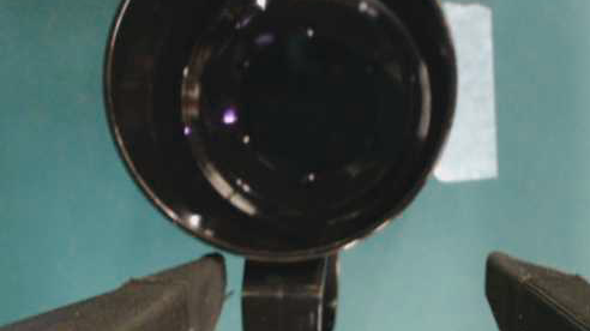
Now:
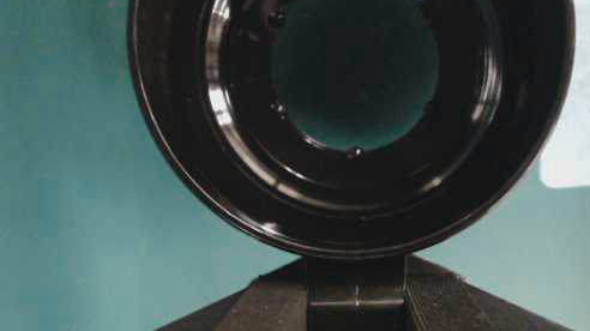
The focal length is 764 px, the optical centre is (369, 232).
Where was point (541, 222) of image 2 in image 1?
[437, 214]
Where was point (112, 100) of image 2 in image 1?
[47, 114]
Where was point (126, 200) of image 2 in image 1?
[59, 205]
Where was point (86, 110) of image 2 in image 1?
[24, 124]
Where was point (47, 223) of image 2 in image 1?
out of view
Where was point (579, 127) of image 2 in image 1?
[466, 127]
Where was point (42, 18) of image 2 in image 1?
out of view
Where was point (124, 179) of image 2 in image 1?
[57, 185]
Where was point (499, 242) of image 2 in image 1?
[400, 234]
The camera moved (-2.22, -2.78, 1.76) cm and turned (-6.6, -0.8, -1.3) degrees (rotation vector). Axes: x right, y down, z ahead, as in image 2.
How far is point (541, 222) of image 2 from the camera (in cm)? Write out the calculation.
Match in image 1: (437, 214)
Lens distortion: small
Corrected for the turn = (437, 214) rotated by (6.6, 0.8, 1.3) degrees = (450, 127)
Parallax in y = 127 - 222 = -95 px
Pixels from centre = 127 - 232 = -105 px
Depth = (focal length × move down - pixels from centre × move ahead) / parallax = (764 × (-2.78) - (-105) × 1.76) / (-95) = (-2123.92 - (-184.8)) / (-95) = -1939.12 / (-95) = 20.4 cm
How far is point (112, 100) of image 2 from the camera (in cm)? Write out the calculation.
Match in image 1: (47, 114)
Lens distortion: small
Corrected for the turn = (47, 114) rotated by (6.6, 0.8, 1.3) degrees = (55, 15)
Parallax in y = 15 - 100 = -85 px
Pixels from centre = 15 - 232 = -217 px
Depth = (focal length × move down - pixels from centre × move ahead) / parallax = (764 × (-2.78) - (-217) × 1.76) / (-85) = (-2123.92 - (-381.92)) / (-85) = -1742 / (-85) = 20.5 cm
